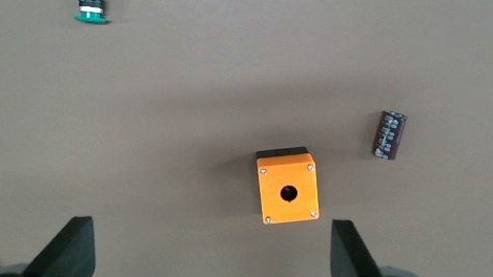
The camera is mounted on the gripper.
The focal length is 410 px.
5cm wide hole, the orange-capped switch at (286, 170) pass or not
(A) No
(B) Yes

A

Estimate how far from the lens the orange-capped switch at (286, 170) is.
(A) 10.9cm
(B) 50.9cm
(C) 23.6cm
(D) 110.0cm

B

